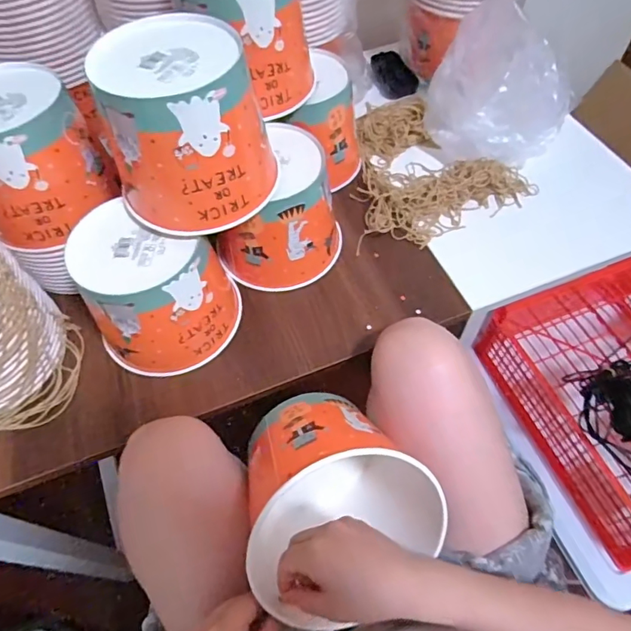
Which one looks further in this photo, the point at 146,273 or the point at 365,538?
the point at 146,273

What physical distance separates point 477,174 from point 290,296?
31.1 cm

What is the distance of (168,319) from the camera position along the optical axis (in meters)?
0.473

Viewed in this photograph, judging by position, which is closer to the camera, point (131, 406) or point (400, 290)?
point (131, 406)

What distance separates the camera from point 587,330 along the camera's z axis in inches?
34.34

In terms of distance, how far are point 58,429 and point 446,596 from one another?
0.410 meters

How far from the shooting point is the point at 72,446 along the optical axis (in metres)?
0.500

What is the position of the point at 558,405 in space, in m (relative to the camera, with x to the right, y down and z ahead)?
(0.422, 0.155, 0.817)

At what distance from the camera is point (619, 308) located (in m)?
0.934

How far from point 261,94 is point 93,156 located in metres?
0.197

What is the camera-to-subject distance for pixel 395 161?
2.333 ft

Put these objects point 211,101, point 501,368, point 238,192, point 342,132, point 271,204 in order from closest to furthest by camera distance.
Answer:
1. point 211,101
2. point 238,192
3. point 271,204
4. point 342,132
5. point 501,368

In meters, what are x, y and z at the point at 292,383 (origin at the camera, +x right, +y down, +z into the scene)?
(-0.025, 0.075, 0.530)

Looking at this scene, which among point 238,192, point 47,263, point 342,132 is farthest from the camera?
point 342,132

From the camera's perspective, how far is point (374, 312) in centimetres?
57.2

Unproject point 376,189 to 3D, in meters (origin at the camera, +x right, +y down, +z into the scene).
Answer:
(0.084, -0.174, 0.648)

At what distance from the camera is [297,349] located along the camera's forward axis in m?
0.547

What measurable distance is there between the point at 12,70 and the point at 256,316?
1.212ft

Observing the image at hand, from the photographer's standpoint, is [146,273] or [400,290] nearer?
[146,273]

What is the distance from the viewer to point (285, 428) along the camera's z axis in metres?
0.424

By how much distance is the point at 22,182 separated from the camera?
1.556 feet

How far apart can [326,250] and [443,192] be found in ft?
0.627

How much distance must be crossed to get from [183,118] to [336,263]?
0.285 metres
